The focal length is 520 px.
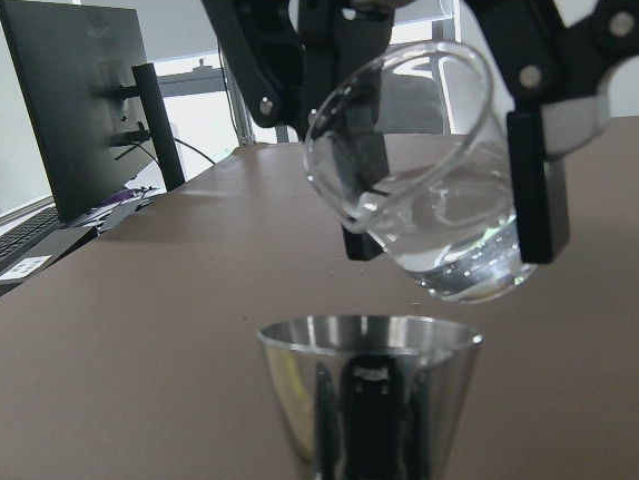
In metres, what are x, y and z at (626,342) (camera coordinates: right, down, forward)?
(0.233, 0.078, 0.395)

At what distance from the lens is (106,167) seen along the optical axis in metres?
0.911

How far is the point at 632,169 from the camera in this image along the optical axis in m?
0.746

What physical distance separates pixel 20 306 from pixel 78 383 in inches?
8.80

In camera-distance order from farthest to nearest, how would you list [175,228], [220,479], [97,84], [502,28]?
[97,84] → [175,228] → [220,479] → [502,28]

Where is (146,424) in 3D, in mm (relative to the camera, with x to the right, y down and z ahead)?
(-128, 137, 383)

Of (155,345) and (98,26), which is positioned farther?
(98,26)

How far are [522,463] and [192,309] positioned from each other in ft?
1.150

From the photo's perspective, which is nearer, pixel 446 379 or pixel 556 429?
pixel 446 379

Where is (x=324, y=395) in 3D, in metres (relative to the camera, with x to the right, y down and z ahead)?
(0.001, 0.037, 0.125)

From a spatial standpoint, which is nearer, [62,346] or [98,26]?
[62,346]

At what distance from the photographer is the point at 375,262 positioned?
581 millimetres

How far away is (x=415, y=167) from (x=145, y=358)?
396mm

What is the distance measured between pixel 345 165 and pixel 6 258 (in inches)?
40.25

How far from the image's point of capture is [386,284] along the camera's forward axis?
1.741 ft

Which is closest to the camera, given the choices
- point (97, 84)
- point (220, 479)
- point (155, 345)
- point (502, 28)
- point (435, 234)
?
point (502, 28)

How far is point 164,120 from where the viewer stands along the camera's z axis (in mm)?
994

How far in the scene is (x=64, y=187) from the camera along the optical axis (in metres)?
0.772

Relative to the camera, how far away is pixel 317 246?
25.49 inches

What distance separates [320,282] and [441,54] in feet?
1.417

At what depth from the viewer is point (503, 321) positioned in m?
0.442

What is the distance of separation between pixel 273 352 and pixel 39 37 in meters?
0.794

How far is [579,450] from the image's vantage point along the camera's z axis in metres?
0.309
